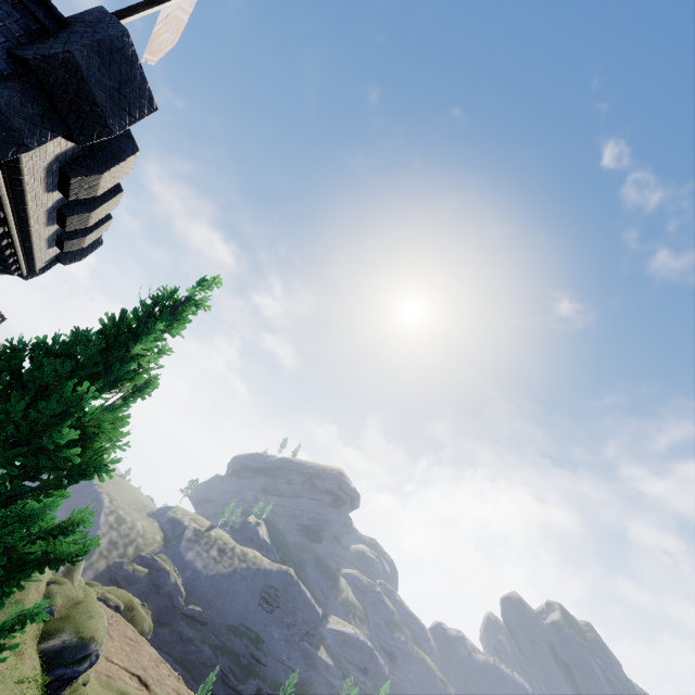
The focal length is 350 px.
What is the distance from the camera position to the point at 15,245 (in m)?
9.95

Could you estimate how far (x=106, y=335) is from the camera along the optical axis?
4.91 m

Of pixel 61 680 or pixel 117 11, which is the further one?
pixel 61 680

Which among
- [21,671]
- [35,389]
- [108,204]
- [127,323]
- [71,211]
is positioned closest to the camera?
[35,389]

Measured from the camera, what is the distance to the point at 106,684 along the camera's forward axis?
35750 mm

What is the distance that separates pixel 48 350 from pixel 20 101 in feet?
15.3

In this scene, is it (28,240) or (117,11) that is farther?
(28,240)

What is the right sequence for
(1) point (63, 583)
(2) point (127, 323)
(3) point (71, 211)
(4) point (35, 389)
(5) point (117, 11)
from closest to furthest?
(4) point (35, 389)
(2) point (127, 323)
(5) point (117, 11)
(3) point (71, 211)
(1) point (63, 583)

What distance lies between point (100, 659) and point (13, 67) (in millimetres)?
57832

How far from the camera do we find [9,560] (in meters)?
3.58

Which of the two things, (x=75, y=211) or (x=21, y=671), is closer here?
(x=75, y=211)

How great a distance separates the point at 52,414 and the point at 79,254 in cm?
1395

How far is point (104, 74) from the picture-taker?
6.22m

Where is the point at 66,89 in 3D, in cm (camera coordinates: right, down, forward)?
(-481, -442, 596)

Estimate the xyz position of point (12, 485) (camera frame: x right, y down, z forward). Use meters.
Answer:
(-3.77, 1.56, 3.91)

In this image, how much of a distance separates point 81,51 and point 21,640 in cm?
3918

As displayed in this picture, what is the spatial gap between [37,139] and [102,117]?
1158 millimetres

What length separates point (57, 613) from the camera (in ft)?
99.7

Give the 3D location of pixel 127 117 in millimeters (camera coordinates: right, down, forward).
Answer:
(-4353, -4547, 6879)

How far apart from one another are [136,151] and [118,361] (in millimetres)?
6807

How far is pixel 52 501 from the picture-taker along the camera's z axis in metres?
3.50

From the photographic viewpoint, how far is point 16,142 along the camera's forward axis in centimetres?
587

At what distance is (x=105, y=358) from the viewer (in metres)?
4.69
